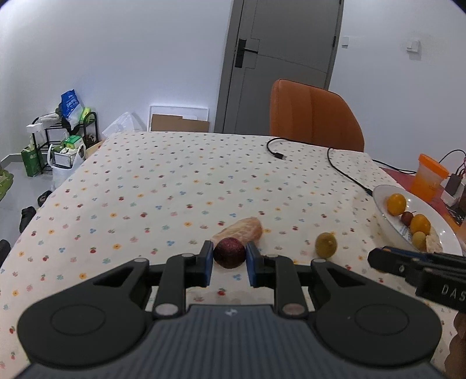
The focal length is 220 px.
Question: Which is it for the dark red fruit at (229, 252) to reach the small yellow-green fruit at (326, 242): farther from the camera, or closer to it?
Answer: farther

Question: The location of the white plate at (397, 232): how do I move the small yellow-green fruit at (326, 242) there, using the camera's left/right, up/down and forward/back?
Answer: right: 10.5 centimetres, up: 0.4 centimetres, back: 0.2 centimetres

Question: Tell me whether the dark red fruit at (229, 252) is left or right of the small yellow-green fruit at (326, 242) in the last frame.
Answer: left

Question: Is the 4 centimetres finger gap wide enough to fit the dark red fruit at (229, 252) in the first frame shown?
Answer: yes

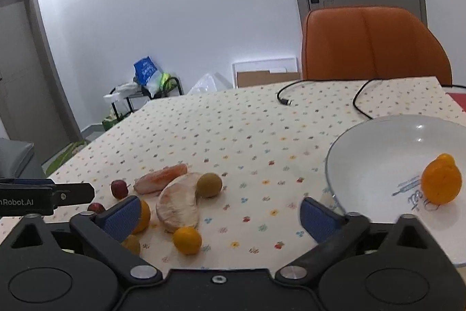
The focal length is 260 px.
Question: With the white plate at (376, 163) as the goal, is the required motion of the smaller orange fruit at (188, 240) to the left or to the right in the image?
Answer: right

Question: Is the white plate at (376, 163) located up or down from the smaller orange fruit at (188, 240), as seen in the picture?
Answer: up

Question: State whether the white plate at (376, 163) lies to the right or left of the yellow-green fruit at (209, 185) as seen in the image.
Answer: right

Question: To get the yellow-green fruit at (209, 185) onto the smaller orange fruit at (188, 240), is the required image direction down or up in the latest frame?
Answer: down

